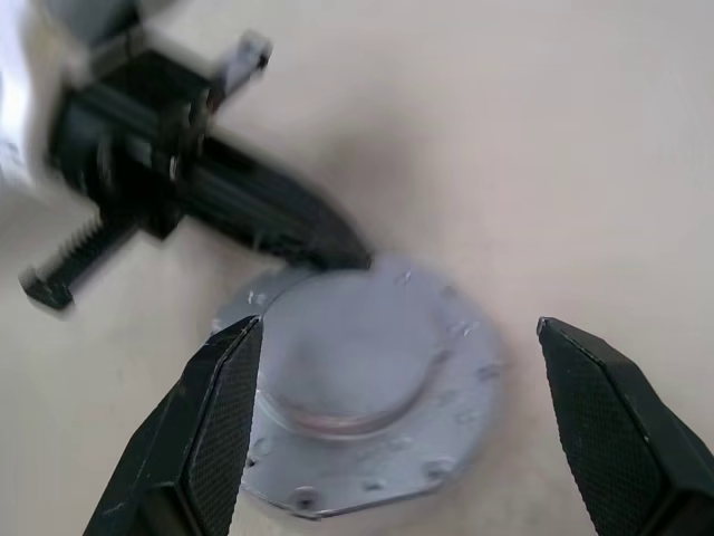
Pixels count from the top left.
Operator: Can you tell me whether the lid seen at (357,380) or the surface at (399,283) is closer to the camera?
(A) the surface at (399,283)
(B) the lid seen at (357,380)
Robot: B
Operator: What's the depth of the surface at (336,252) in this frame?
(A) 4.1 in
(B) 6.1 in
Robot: B
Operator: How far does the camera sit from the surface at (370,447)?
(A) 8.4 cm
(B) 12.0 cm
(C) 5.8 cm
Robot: B
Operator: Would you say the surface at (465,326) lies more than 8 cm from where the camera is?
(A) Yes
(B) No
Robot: A
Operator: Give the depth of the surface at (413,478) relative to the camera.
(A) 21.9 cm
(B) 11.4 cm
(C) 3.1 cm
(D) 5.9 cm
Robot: B
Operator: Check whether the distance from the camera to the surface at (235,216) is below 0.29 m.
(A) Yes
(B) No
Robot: A
